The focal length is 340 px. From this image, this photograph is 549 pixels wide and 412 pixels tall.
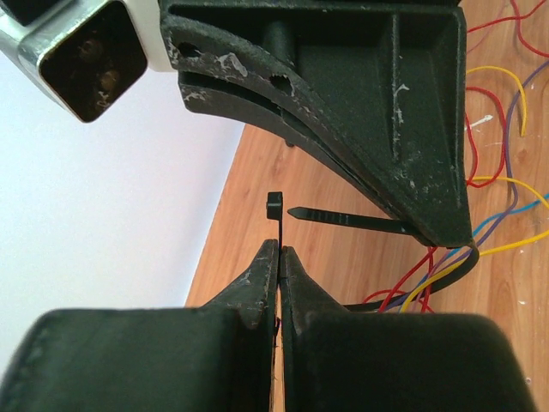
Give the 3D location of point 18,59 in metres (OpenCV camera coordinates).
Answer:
(-0.086, -0.049, 0.110)

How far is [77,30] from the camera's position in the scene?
4.31 inches

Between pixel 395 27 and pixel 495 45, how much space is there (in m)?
0.21

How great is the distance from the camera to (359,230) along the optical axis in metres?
0.30

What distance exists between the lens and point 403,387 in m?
0.03

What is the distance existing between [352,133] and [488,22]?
0.25 m

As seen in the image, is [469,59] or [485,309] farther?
[469,59]

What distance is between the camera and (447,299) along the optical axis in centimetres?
21.6

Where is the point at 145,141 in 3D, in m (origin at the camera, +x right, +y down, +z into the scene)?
(-0.213, -0.108, 0.530)

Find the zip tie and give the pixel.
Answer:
(343,220)

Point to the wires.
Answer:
[425, 284]

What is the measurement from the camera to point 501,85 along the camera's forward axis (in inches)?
9.59

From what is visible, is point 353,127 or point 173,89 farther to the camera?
point 173,89

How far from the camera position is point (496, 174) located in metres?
0.22

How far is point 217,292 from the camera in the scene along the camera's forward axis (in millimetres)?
458

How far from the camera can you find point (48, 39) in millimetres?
107

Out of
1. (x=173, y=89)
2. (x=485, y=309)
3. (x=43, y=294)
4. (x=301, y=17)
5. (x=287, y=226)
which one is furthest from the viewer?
(x=173, y=89)

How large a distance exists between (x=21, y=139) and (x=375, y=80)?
49.7 cm

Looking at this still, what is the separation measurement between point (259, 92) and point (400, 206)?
6.2cm
